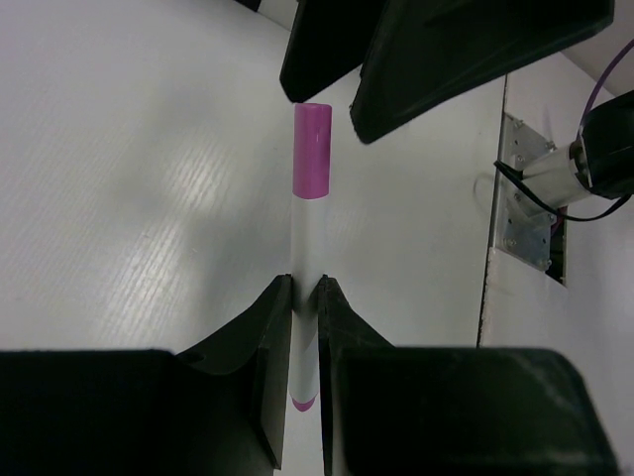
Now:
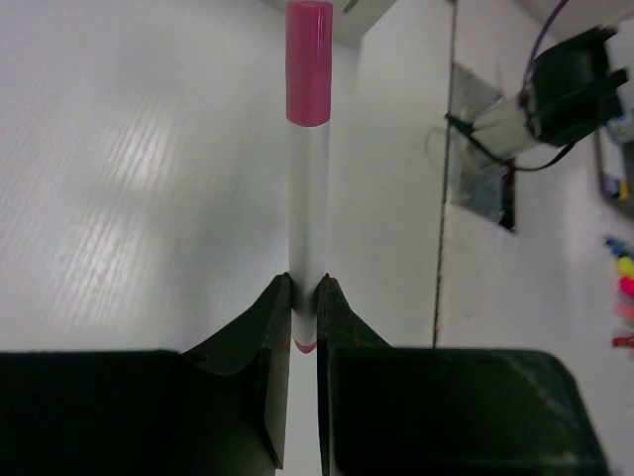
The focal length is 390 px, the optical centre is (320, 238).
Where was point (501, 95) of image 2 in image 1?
[552, 146]
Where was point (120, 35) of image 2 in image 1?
[204, 78]
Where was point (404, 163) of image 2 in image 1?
[451, 205]
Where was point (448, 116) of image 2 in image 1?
[497, 163]
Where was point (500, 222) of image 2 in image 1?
[547, 272]
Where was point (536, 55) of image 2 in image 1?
[590, 108]
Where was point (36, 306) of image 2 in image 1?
[109, 306]
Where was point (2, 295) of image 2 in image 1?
[84, 292]
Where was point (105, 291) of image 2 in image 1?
[167, 298]
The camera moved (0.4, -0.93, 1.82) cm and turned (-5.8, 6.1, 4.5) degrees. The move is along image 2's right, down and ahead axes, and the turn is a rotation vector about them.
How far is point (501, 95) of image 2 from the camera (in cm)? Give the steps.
In image 1: (552, 146)
Lens distortion: small
Without the rotation = (552, 146) rotated by (5.8, -6.1, -4.5) degrees = (496, 93)
Parallax in x = 496 - 501 = -5 px, too small to triangulate
Depth by eye: about 55.3 cm
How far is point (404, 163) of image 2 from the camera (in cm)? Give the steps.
In image 1: (451, 205)
Lens distortion: small
Without the rotation = (451, 205) rotated by (5.8, -6.1, -4.5) degrees = (403, 158)
Parallax in y = 158 - 163 = -5 px, too small to triangulate
Depth by eye: about 42.9 cm
